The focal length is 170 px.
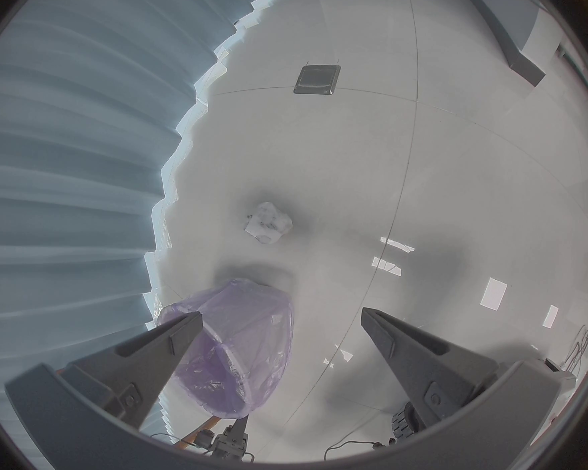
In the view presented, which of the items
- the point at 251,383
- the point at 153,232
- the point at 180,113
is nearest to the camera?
the point at 251,383

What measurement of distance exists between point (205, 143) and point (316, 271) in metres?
0.56

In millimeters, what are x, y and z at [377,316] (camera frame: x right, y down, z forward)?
(46, 45, 85)

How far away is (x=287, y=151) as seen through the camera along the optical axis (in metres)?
0.42

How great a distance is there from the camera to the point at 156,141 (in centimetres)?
45.7

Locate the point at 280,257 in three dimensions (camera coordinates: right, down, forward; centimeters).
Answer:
(-3.5, 5.7, 43.3)

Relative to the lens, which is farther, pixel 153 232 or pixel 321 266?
pixel 153 232

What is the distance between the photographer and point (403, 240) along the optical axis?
1.106 feet

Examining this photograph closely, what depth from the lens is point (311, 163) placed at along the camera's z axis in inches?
15.86

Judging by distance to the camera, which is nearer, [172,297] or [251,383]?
[251,383]

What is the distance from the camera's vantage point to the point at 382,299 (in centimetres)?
35.1

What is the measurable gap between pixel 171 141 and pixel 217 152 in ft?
0.72

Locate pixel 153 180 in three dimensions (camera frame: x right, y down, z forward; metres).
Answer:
(-0.540, -0.208, 0.526)

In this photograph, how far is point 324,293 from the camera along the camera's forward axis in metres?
0.40

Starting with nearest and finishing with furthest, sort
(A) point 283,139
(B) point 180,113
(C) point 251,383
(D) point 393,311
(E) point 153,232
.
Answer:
1. (C) point 251,383
2. (D) point 393,311
3. (A) point 283,139
4. (B) point 180,113
5. (E) point 153,232

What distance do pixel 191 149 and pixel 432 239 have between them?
0.80 m

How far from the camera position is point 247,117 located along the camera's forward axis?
0.47 metres

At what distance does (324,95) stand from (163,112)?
1.865 feet

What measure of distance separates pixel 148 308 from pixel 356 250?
92.0 cm

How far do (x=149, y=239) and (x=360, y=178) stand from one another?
76.7 cm

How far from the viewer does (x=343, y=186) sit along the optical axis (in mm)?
379

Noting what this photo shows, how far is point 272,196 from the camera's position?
43.9 centimetres

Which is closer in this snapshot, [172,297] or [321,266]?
[321,266]
